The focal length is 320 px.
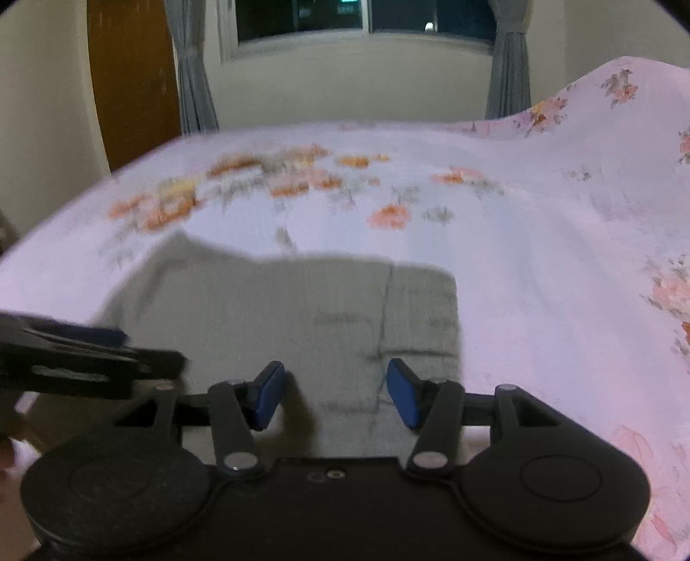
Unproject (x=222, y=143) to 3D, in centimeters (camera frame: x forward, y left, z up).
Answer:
(89.1, 36.8, 47.4)

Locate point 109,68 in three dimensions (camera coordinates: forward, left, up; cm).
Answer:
(146.0, 169.4, 166.9)

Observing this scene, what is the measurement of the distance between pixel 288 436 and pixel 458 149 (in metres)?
0.721

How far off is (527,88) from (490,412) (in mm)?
1991

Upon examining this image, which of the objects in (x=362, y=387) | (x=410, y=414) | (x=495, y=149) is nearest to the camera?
(x=410, y=414)

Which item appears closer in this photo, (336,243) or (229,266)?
(229,266)

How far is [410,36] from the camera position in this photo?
1.349 m

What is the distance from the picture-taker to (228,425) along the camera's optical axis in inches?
2.76

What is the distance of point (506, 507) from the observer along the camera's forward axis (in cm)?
4.0

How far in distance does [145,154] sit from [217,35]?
1015mm

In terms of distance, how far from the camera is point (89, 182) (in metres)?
1.904

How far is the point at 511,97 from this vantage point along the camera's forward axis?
1.343 metres

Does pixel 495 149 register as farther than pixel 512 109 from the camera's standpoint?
No

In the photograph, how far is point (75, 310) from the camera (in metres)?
0.282

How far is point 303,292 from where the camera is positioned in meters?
0.193

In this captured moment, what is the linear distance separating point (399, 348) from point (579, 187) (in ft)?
1.706

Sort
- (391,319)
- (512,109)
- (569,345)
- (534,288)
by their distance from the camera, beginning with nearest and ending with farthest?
1. (391,319)
2. (569,345)
3. (534,288)
4. (512,109)

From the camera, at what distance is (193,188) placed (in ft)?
1.780

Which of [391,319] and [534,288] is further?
[534,288]

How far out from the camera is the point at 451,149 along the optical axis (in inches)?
25.69

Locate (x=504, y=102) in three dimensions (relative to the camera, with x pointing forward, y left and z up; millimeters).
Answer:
(1372, -913, 1057)

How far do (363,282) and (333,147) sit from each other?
60.9 centimetres

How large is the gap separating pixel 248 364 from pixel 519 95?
1929 millimetres
